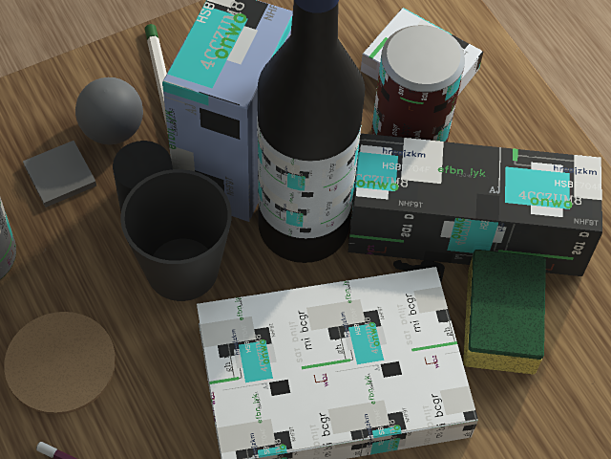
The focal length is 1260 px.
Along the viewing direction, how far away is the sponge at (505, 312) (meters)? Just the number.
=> 0.973
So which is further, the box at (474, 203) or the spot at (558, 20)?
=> spot at (558, 20)
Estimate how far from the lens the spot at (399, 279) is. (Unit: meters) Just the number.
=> 0.984
